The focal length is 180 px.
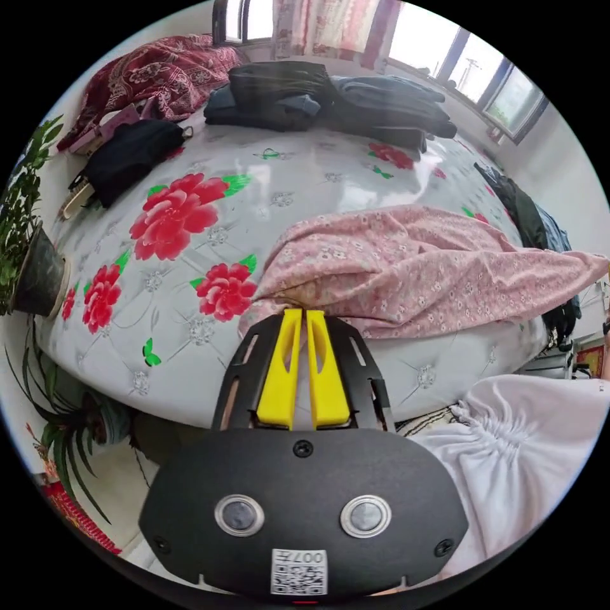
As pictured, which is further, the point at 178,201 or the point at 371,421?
the point at 178,201

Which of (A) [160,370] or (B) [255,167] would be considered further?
(B) [255,167]

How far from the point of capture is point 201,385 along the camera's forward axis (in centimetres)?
16.1

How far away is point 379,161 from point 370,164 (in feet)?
0.138

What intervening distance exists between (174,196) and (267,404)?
356 mm

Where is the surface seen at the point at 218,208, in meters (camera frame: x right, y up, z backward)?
(-0.131, 0.150, -0.221)

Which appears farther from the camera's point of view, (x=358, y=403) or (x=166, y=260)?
(x=166, y=260)

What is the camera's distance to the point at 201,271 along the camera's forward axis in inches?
7.71

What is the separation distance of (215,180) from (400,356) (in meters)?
0.387

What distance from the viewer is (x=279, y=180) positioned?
0.245 meters

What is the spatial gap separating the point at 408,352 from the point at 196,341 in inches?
9.66

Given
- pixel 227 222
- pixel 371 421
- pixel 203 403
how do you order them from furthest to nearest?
pixel 227 222 > pixel 203 403 > pixel 371 421

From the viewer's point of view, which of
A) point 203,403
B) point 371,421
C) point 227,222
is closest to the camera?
point 371,421

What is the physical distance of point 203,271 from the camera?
0.643ft

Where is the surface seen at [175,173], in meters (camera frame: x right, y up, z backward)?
(-0.266, 0.274, -0.236)

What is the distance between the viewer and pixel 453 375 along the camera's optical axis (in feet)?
0.639

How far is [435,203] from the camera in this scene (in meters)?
0.285

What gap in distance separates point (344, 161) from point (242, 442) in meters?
0.423

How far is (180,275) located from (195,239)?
0.181ft

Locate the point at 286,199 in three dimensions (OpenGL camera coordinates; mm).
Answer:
(-32, 163, -235)

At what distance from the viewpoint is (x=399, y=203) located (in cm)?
26.4

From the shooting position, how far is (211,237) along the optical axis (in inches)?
8.21

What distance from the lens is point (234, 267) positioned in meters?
0.201
